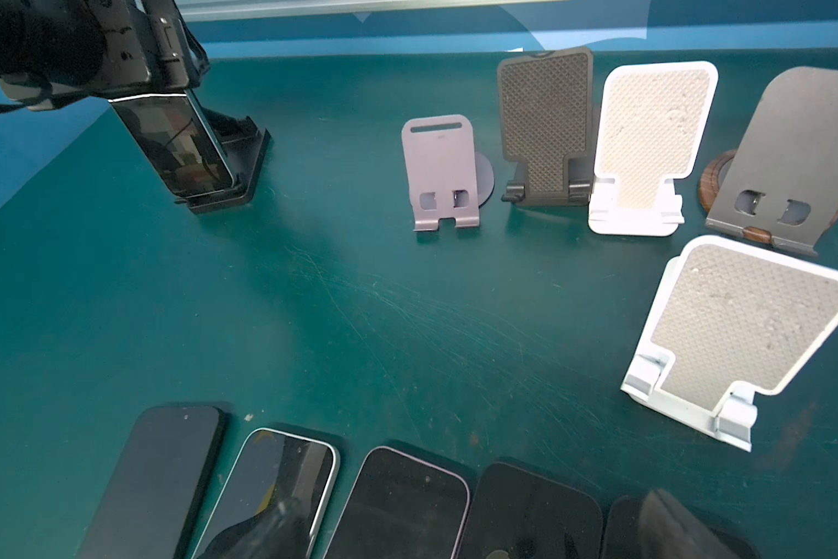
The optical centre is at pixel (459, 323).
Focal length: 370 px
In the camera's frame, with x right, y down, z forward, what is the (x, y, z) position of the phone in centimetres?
-26.9, -14.0, 34.8
